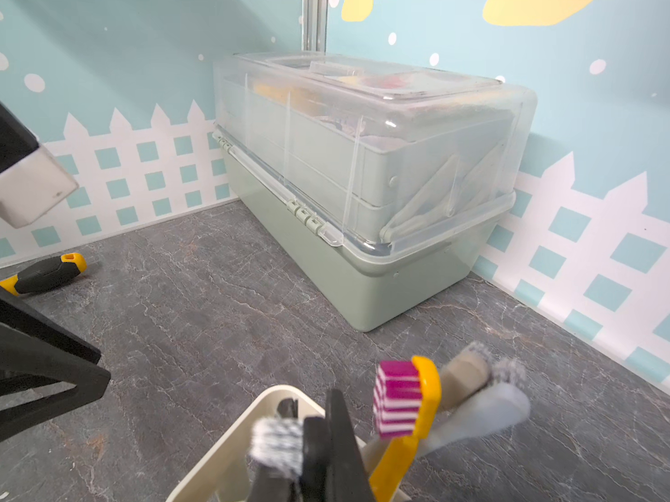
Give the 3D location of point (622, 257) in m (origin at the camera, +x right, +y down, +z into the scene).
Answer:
(0.298, 0.007, 0.354)

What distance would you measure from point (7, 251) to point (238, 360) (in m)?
0.436

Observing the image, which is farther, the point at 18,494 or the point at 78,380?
the point at 18,494

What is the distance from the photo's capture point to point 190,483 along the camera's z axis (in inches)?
4.81

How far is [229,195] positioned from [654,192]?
23.57 inches

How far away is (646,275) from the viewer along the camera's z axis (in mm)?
344

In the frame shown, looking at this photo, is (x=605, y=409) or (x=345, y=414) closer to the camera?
(x=345, y=414)

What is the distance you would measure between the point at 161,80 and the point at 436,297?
1.633ft

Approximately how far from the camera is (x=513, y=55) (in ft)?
1.223

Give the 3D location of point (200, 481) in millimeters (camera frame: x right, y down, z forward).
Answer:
(-58, 92, 125)

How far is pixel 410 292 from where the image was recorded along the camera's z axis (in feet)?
1.097

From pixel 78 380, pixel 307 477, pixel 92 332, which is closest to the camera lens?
pixel 307 477

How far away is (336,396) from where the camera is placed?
93 mm

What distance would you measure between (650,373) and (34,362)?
0.534 m

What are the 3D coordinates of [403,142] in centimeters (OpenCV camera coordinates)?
(4.9, -7.5, 23.1)

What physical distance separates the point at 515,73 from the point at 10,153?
458 mm

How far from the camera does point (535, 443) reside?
27.1 centimetres

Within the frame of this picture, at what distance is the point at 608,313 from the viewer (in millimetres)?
377

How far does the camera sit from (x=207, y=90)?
1.622 feet

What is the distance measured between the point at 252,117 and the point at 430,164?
9.22 inches

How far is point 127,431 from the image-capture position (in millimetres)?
234

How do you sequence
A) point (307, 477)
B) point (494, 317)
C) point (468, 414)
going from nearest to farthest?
point (307, 477)
point (468, 414)
point (494, 317)

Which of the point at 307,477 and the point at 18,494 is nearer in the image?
the point at 307,477
